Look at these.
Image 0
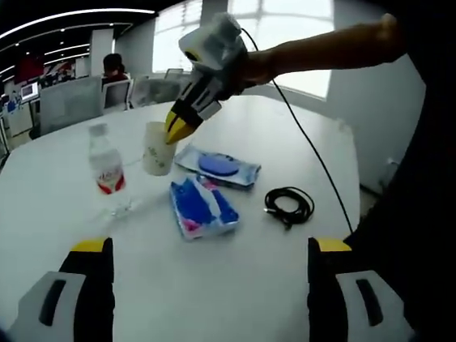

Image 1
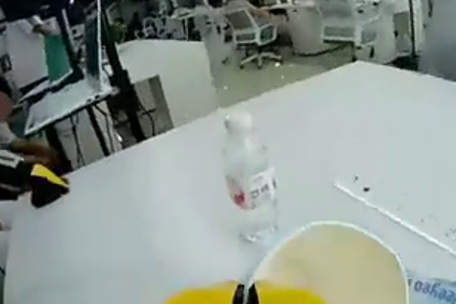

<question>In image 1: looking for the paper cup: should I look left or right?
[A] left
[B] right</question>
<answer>B</answer>
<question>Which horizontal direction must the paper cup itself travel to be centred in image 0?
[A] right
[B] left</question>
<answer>A</answer>
